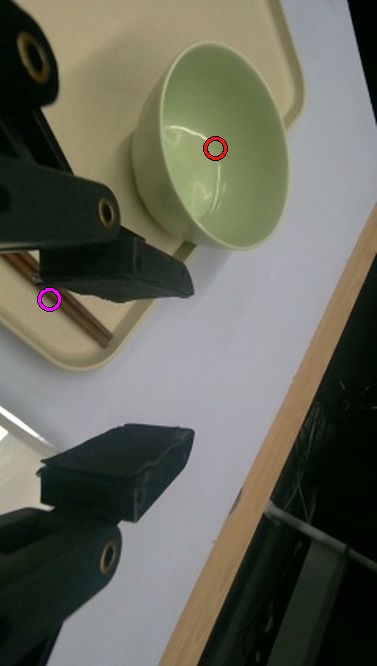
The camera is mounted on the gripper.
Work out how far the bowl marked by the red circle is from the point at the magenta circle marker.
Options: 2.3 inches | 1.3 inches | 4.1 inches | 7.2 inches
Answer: 7.2 inches
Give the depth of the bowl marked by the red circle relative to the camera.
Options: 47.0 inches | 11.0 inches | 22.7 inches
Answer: 11.0 inches
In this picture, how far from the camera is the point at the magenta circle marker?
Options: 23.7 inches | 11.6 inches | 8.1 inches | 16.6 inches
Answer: 8.1 inches
